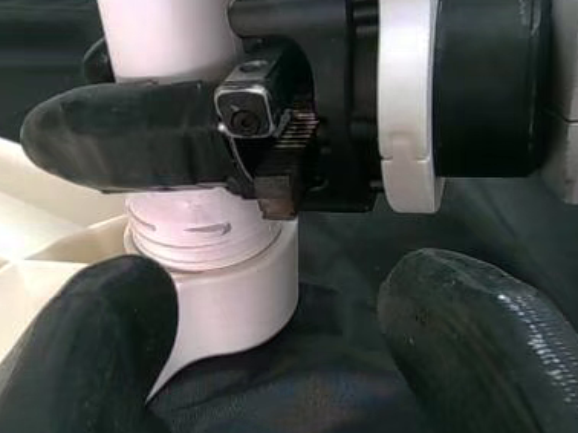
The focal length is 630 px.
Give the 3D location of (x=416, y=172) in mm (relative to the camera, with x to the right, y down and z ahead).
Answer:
(26, -9, 135)

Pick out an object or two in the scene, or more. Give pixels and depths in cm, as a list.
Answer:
- socket (213, 282): 18.8 cm

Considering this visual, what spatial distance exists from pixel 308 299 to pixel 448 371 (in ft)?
0.514

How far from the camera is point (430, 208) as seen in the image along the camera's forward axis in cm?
14.3

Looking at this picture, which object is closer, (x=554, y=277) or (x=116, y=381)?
(x=116, y=381)

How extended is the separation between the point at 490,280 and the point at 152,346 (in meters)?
0.047

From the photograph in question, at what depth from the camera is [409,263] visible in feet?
0.317

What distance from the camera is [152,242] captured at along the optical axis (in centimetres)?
18.3

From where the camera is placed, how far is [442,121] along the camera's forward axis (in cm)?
13.2

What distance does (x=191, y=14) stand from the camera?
0.474ft

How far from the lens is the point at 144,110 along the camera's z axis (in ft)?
0.472

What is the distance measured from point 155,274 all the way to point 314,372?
0.119m

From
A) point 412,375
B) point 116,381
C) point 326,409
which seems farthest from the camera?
point 326,409

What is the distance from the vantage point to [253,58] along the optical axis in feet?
0.454

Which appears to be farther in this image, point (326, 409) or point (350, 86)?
point (326, 409)

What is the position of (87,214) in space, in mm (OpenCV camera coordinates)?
(-73, -1, 218)

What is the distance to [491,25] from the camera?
12.7 centimetres

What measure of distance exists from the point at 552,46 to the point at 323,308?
0.128 metres
